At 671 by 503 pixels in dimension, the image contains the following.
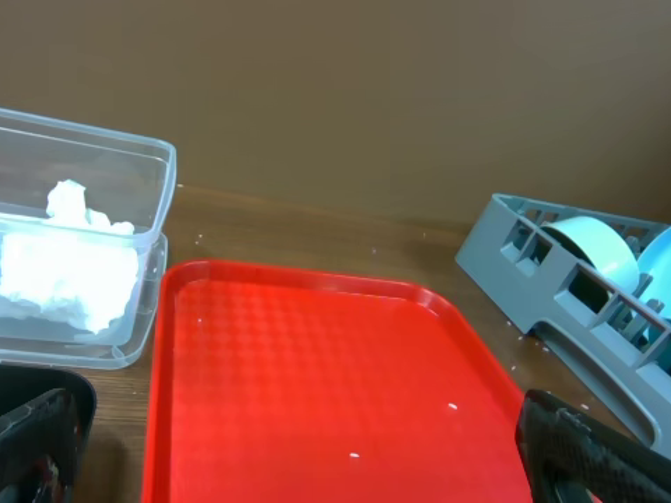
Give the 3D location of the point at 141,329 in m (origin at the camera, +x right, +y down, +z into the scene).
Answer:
(-0.142, 0.057, 0.323)

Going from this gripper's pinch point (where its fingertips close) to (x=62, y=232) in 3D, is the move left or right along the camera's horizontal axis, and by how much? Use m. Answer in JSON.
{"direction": "left", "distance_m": 0.145}

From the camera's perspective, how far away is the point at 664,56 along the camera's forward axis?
659mm

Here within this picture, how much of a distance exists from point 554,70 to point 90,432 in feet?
2.214

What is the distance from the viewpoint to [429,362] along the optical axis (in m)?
0.415

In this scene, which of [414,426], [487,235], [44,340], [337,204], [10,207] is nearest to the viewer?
[44,340]

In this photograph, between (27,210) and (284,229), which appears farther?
(284,229)

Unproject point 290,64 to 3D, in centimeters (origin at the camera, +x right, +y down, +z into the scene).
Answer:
(-5.5, -22.4, 54.1)

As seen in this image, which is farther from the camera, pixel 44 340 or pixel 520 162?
pixel 520 162

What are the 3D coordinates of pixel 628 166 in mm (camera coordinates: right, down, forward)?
(460, -133, 745)

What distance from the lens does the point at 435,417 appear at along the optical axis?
1.171 ft

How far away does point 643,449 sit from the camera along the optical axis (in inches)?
2.82

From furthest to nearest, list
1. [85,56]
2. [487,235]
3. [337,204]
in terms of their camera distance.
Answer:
[337,204] → [487,235] → [85,56]

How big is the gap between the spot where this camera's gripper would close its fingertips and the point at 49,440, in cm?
4.8

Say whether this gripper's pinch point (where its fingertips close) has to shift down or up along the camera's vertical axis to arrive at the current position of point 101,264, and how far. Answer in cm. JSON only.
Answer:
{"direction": "up", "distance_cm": 2.6}

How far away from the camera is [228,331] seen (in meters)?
0.365

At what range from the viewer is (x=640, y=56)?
0.650 meters

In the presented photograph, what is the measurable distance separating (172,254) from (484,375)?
1.031 ft

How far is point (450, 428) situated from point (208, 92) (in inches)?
17.45

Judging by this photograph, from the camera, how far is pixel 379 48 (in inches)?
21.95

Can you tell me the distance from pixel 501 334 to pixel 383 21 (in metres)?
0.385

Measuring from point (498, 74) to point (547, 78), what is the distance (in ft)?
0.244

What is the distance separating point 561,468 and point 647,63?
757mm

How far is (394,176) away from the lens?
0.655 metres

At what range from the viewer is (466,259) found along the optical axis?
0.617 metres

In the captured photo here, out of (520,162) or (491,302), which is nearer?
(491,302)

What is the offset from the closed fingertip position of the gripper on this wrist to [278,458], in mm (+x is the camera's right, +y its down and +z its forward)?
(-27, 95, 185)
